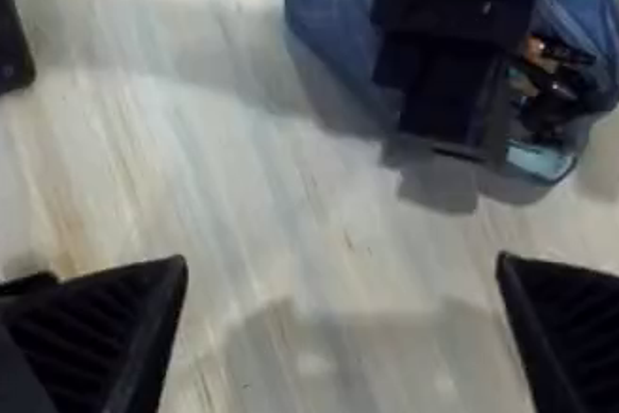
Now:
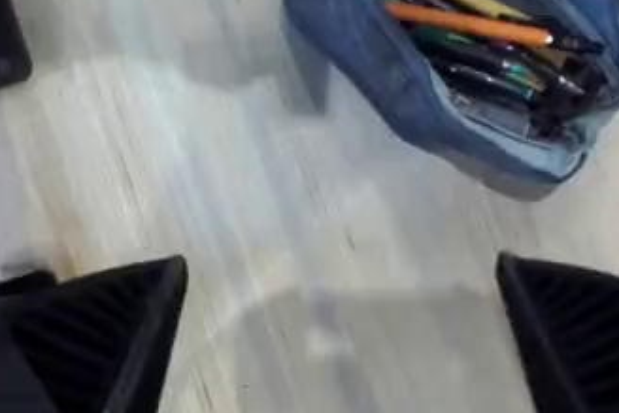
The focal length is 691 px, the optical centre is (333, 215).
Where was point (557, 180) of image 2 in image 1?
[550, 183]
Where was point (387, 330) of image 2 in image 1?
[386, 331]
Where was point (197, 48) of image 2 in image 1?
[199, 54]
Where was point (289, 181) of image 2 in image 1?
[289, 185]
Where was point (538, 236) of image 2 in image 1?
[533, 239]
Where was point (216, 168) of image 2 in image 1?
[217, 172]
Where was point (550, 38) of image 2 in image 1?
[542, 46]
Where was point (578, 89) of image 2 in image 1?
[570, 95]
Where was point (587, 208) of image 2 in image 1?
[580, 211]
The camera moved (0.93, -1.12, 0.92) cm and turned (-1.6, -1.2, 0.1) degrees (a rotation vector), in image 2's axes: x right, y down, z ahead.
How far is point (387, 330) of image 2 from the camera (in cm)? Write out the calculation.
Same point in image 1: (386, 331)
Lens distortion: small
Without the rotation = (386, 331) rotated by (1.6, 1.2, -0.1) degrees = (401, 311)
Parallax in y = 311 - 330 = -19 px
Pixels from centre = 311 - 215 = 96 px
Depth = (focal length * move down - pixels from centre * move ahead) / parallax = (691 * (-1.12) - 96 * 0.92) / (-19) = (-773.92 - 88.32) / (-19) = -862.24 / (-19) = 45.4 cm
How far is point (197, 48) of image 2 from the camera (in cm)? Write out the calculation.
Same point in image 1: (199, 54)
Lens distortion: small
Without the rotation = (199, 54) rotated by (1.6, 1.2, -0.1) degrees = (213, 34)
Parallax in x = 213 - 197 = 16 px
Pixels from centre = 213 - 333 = -120 px
Depth = (focal length * move right - pixels from centre * move ahead) / parallax = (691 * 0.93 - (-120) * 0.92) / 16 = (642.63 - (-110.4)) / 16 = 753.03 / 16 = 47.1 cm
